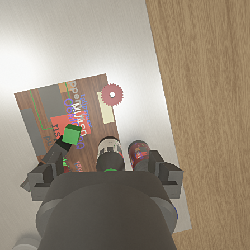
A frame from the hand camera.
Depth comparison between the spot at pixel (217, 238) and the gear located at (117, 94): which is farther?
spot at pixel (217, 238)
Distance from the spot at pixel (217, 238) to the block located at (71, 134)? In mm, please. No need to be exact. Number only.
1844
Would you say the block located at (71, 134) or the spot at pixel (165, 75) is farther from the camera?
spot at pixel (165, 75)
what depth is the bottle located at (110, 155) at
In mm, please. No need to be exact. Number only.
288
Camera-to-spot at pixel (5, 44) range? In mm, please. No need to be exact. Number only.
301
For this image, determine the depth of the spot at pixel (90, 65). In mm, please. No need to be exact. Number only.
332
